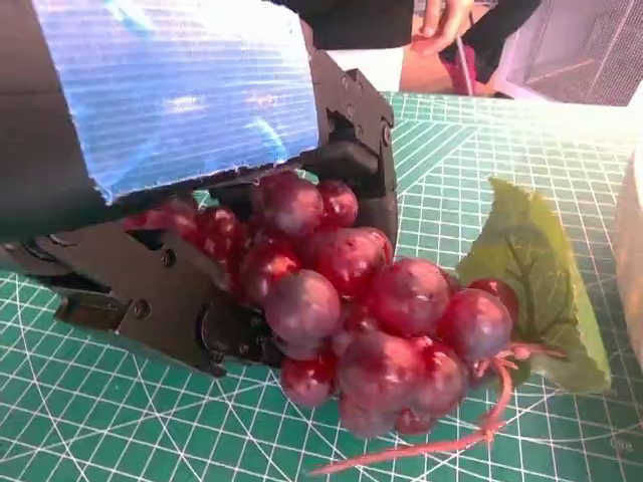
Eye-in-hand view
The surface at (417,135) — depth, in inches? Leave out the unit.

10.4

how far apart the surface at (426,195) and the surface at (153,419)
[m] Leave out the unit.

0.169

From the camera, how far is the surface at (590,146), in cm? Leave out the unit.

25.1

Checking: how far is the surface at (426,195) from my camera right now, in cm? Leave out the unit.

21.9

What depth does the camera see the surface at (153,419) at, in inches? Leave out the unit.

5.4

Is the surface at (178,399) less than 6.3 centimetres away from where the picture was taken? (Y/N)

N

